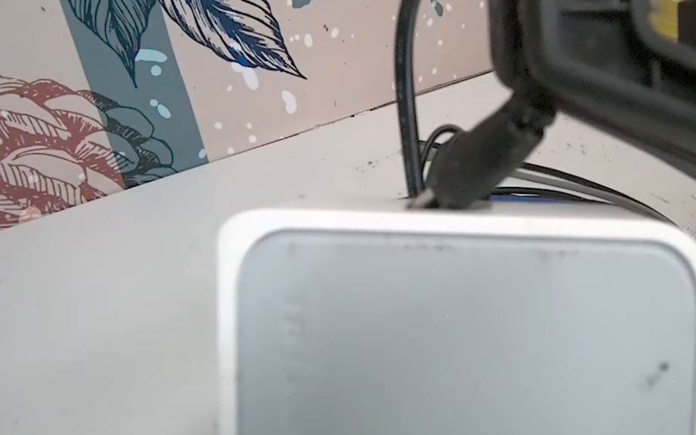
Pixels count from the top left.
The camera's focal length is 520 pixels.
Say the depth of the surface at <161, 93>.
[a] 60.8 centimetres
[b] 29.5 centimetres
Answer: [a] 60.8 centimetres
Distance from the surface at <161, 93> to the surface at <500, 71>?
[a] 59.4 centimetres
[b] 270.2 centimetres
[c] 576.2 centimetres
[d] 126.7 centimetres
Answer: [a] 59.4 centimetres
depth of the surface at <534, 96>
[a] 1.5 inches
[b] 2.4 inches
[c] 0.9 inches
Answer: [b] 2.4 inches
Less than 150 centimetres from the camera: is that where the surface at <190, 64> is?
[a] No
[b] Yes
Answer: [b] Yes
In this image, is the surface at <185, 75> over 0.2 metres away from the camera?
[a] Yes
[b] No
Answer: [a] Yes
